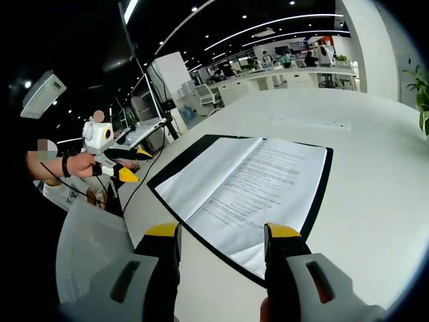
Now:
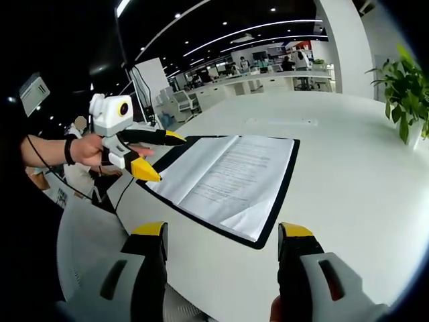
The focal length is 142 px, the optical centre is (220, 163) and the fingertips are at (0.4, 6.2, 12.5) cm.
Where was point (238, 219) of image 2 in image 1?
[254, 252]
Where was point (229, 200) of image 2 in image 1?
[245, 227]
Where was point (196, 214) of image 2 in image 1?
[206, 238]
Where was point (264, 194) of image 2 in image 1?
[288, 221]
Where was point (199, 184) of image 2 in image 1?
[212, 198]
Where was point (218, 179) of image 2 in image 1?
[235, 195]
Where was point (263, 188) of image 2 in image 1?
[289, 212]
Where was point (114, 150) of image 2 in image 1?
[104, 163]
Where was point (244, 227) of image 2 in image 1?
[260, 264]
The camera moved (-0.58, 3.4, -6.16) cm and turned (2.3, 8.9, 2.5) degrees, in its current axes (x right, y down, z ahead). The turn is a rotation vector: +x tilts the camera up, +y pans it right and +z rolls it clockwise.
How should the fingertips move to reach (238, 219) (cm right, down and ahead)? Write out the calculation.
Same point in image 1: (254, 252)
Lens distortion: too large to triangulate
Depth by eye ≈ 22.2 cm
Right of the camera ≈ 3.2 cm
Down from the camera ≈ 9.2 cm
From the fingertips = (right, down, depth) - fingertips = (3.2, 9.2, 22.2) - (0.4, 6.2, 12.5) = (2.8, 3.0, 9.7) cm
Between the fingers? no
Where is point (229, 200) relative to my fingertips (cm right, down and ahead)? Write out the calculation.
Same point in image 1: (245, 227)
Lens distortion: too large to triangulate
Depth by eye ≈ 26.5 cm
Right of the camera ≈ 1.8 cm
Down from the camera ≈ 7.1 cm
From the fingertips = (right, down, depth) - fingertips = (1.8, 7.1, 26.5) - (0.4, 6.2, 12.5) = (1.4, 0.9, 14.0) cm
Between the fingers? no
